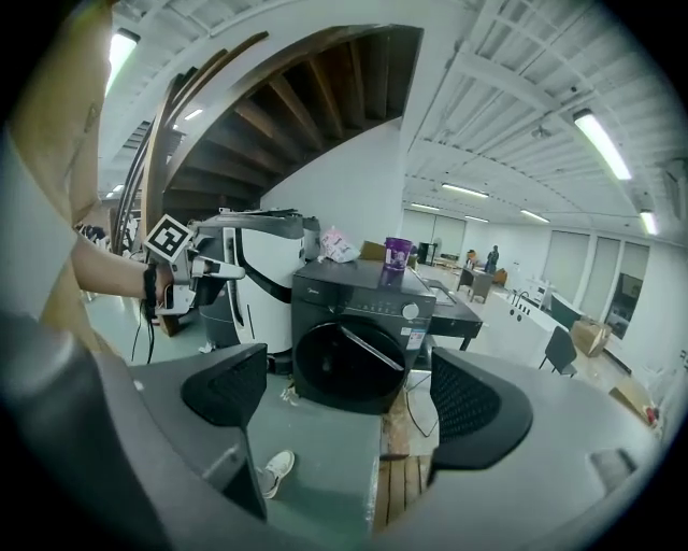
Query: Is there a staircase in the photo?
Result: Yes, there is.
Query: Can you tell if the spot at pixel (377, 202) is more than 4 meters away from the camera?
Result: no
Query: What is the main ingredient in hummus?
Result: Chickpeas.
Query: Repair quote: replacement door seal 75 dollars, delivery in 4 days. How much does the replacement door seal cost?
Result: The replacement door seal costs 75 dollars.
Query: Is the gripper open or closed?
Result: The gripper is open.
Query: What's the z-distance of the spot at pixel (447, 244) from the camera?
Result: 5.12 meters
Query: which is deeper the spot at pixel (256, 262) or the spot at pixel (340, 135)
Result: the spot at pixel (340, 135)
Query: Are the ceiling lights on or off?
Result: They are on.
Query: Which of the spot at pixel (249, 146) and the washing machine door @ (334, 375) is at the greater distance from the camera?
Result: the spot at pixel (249, 146)
